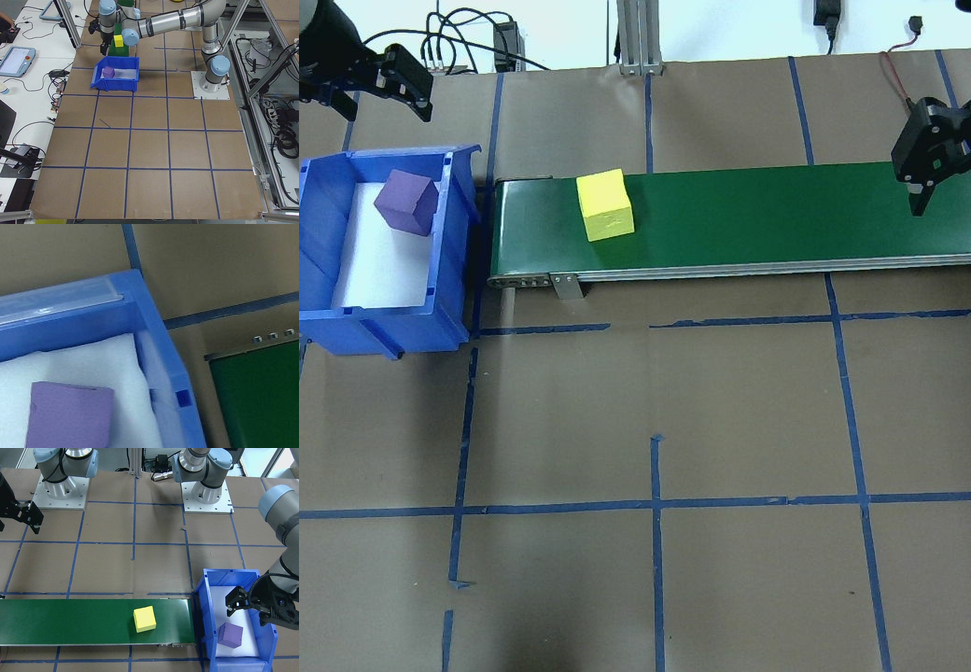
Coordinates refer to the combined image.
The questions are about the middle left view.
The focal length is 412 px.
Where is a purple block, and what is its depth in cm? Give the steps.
Position in the image: (68, 428)
Opposite edges: (28, 424), (109, 433)
Span in pixels = sqrt((109 - 28)^2 + (433 - 424)^2) = 81 px
True span ≈ 5.7 cm
Distance = focal length * true span / span in pixels = 412 * 5.7 / 81 = 29.0 cm
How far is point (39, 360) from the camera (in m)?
0.35
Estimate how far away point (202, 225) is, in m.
0.41
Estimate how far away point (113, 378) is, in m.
0.36
